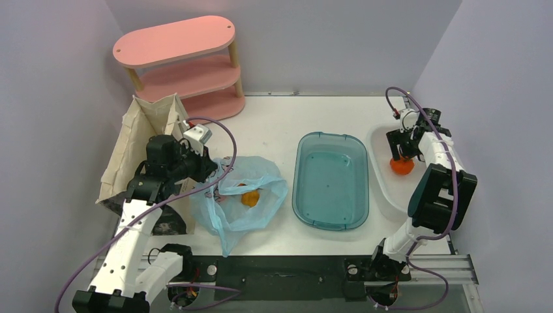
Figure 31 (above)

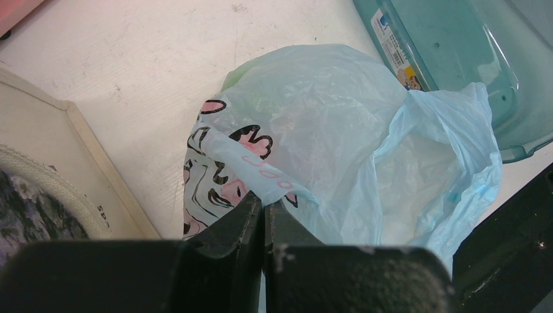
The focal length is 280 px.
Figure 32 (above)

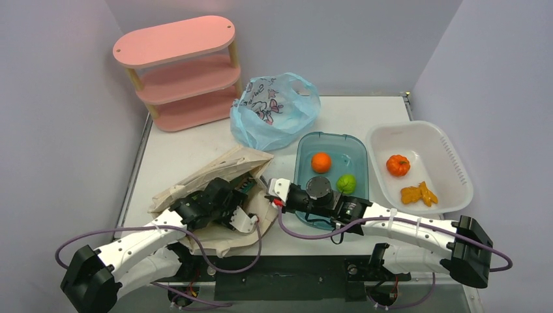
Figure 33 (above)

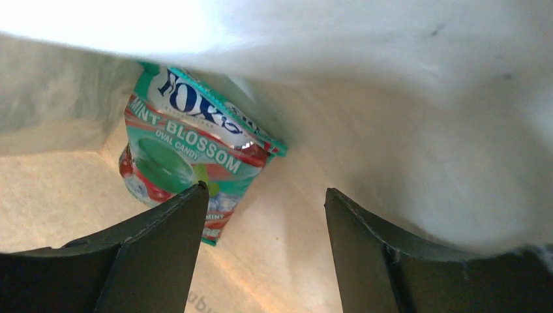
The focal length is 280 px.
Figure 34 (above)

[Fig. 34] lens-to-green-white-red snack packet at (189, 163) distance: 20.4 centimetres
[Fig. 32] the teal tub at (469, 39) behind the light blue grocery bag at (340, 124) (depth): 22.0 centimetres
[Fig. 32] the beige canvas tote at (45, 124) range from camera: 27.4 centimetres
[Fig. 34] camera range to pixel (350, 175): 19.7 centimetres
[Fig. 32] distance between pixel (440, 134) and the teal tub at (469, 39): 33.6 centimetres
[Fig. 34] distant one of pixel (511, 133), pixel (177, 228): pixel (511, 133)
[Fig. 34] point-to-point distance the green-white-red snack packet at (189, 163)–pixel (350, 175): 11.4 centimetres
